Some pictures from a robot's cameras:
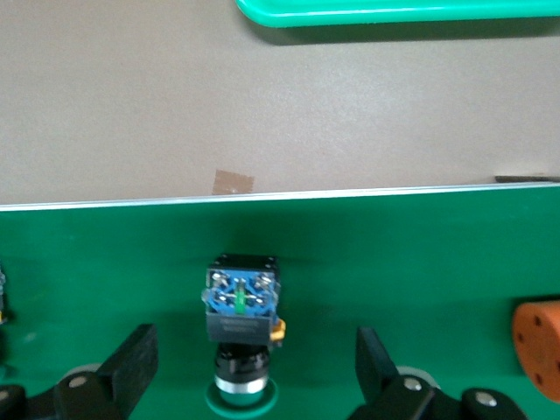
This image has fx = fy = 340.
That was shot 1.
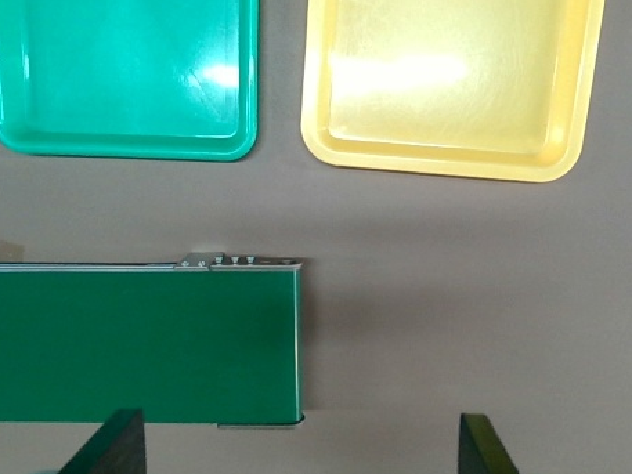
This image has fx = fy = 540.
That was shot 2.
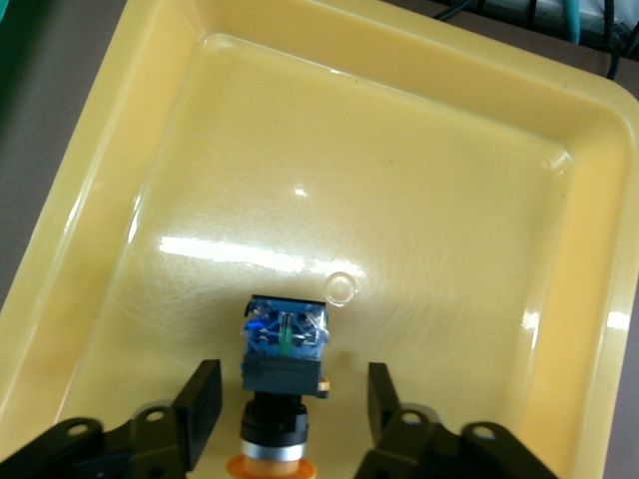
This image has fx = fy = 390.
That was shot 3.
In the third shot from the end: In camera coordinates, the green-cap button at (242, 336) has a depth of 16.9 cm.
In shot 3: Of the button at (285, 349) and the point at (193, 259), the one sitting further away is the point at (193, 259).
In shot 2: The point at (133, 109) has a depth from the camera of 53.3 cm.
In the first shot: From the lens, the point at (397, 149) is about 24.1 cm away.
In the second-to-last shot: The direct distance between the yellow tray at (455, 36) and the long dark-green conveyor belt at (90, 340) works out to 44.7 cm.
